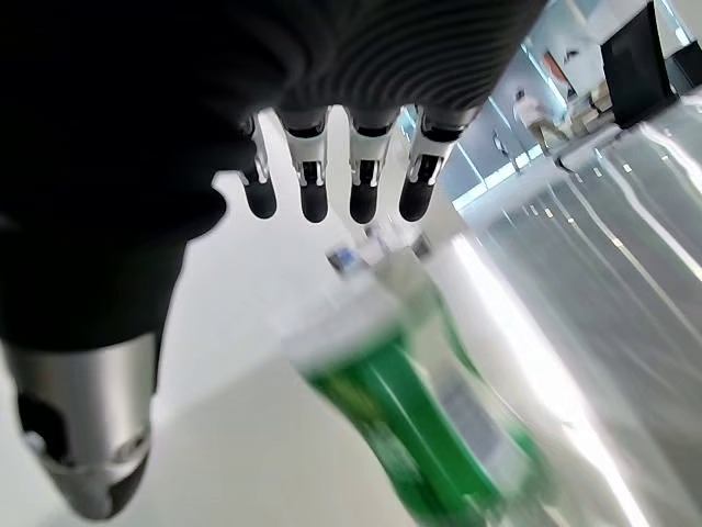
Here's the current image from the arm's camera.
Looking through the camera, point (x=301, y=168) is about 155 millimetres away.
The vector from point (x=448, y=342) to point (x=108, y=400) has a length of 96 millimetres.
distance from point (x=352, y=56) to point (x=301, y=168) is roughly 94 millimetres
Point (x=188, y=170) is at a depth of 53 millimetres.
